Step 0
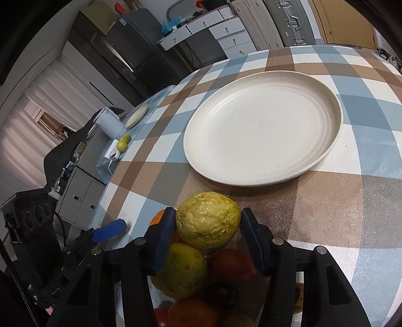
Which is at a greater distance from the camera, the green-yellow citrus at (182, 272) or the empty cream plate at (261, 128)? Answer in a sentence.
Looking at the green-yellow citrus at (182, 272) and the empty cream plate at (261, 128), the one further back is the empty cream plate.
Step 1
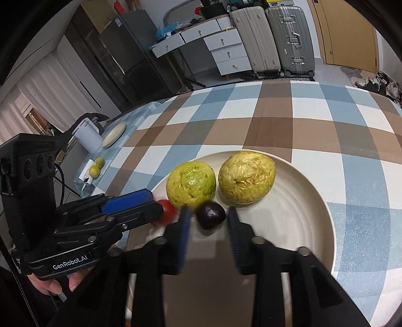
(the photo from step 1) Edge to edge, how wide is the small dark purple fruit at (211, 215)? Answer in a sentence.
The span of the small dark purple fruit at (211, 215) from edge to edge is 25mm.
